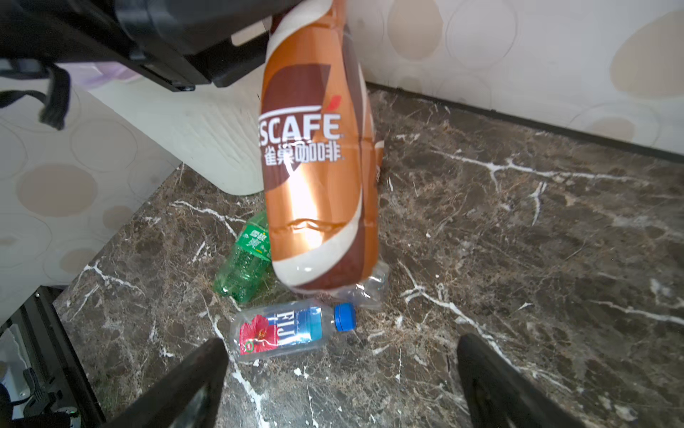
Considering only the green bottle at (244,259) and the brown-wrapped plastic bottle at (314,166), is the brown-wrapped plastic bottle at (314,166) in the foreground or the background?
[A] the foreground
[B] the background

A

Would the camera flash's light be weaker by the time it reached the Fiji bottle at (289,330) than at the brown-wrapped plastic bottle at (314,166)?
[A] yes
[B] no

A

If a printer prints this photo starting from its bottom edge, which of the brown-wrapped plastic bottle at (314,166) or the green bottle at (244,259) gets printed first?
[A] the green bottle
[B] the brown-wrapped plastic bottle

A

